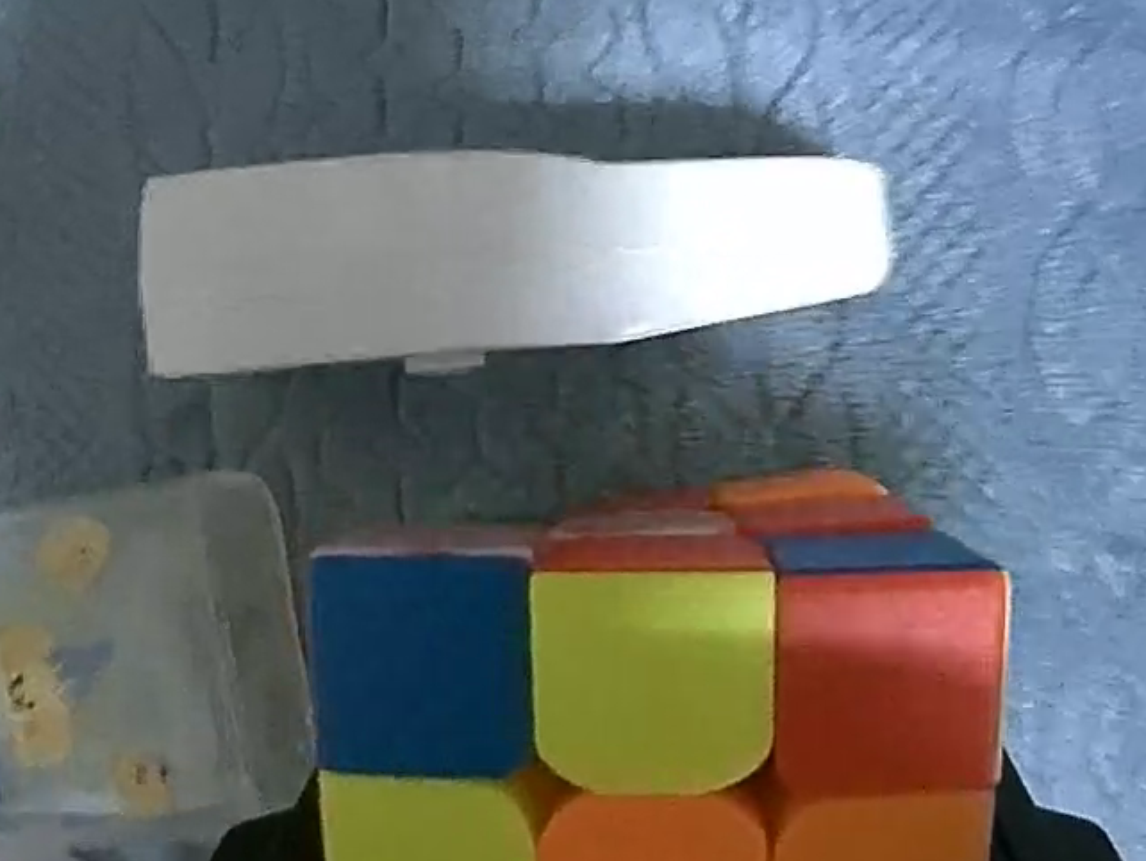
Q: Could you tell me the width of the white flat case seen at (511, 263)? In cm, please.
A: 1.9 centimetres
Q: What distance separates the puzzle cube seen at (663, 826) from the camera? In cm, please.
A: 8.0 centimetres
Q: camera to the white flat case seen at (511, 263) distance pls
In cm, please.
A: 10.2 centimetres
